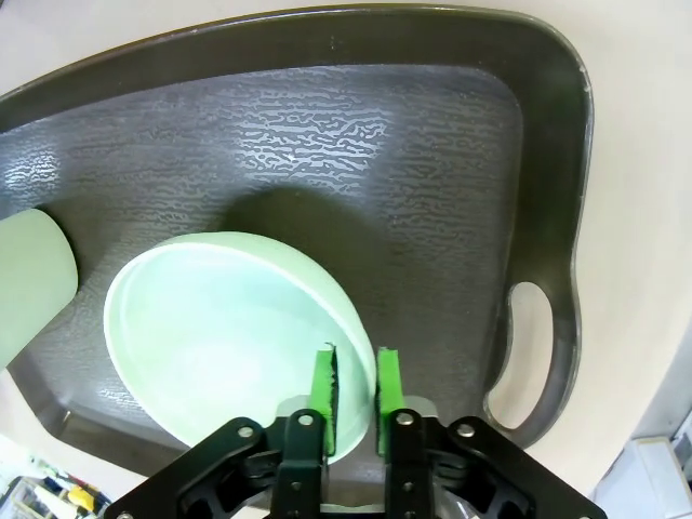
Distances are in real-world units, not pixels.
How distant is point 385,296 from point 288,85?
0.10 metres

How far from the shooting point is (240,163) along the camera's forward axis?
15.6 centimetres

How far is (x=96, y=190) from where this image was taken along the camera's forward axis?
0.564ft

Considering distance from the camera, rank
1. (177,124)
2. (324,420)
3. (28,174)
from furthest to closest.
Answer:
1. (28,174)
2. (177,124)
3. (324,420)

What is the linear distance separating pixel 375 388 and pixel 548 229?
88mm

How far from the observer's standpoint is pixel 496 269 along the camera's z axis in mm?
163

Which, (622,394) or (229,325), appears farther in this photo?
(622,394)

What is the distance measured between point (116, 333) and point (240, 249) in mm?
77

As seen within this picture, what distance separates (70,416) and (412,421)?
0.34 m

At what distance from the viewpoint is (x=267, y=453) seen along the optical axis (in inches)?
3.76

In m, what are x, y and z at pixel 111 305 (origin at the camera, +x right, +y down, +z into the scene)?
(-0.096, 0.016, 0.139)

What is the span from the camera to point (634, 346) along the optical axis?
0.570 ft

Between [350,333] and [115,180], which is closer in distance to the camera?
[350,333]

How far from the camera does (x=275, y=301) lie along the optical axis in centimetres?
16.0

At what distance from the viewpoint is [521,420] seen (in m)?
0.19

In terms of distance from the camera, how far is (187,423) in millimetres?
168

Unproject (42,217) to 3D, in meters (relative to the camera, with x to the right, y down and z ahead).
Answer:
(-0.176, -0.029, 0.178)
